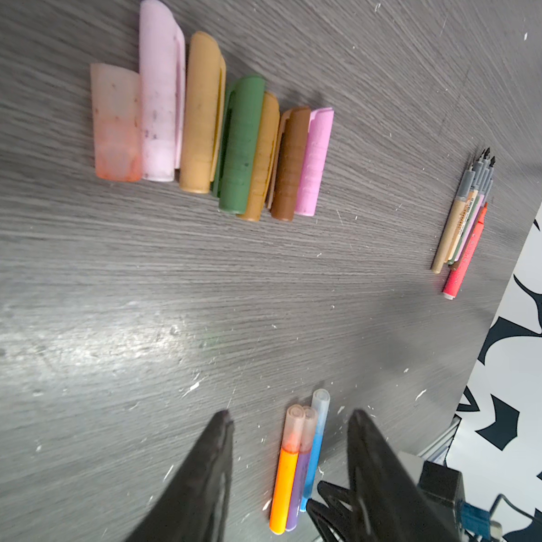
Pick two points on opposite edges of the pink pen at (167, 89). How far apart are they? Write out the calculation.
Real size ≈ 1.6 cm
Edge pixels: (141, 89), (184, 89)
Size in the image = 184 − 141 = 43 px
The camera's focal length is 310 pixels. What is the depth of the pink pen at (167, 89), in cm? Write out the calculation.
Distance = focal length × real size ÷ size in the image = 310 × 1.6 ÷ 43 = 11.5 cm
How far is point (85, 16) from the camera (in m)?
0.10
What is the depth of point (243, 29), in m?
0.14
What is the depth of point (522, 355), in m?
0.69
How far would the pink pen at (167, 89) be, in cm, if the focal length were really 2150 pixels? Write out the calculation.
Distance = focal length × real size ÷ size in the image = 2150 × 1.6 ÷ 43 = 80.0 cm
